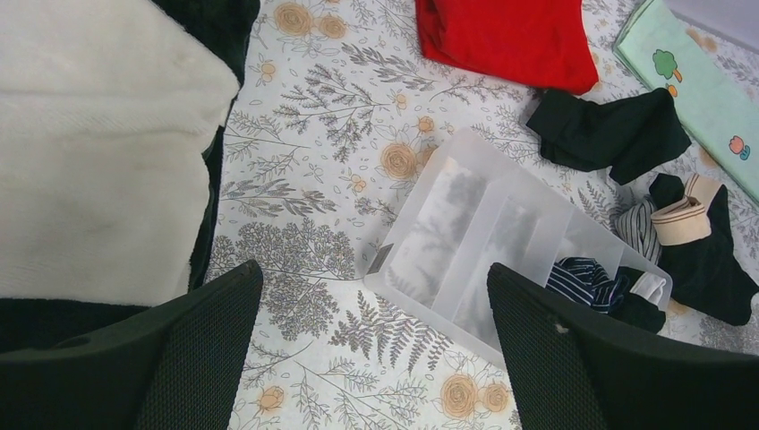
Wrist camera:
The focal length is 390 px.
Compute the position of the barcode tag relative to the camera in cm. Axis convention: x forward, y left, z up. [36.2, -0.2, -3.2]
